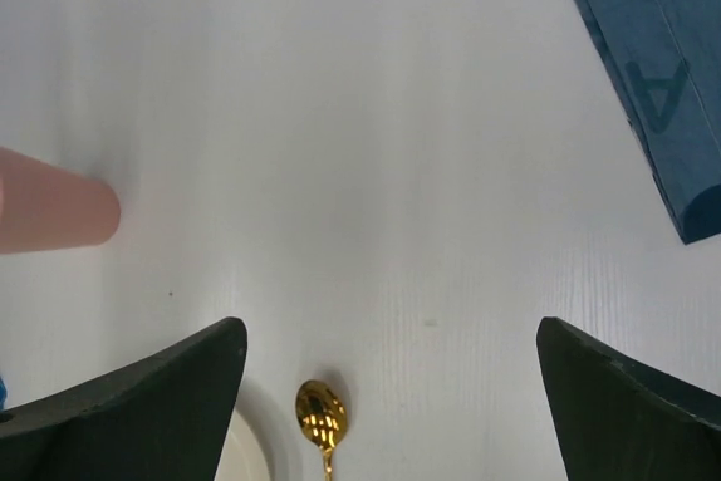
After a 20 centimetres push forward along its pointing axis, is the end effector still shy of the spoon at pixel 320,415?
No.
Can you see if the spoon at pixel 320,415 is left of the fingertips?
Yes.
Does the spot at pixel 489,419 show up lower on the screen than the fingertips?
Yes.
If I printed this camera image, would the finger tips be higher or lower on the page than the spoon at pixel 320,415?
Higher.
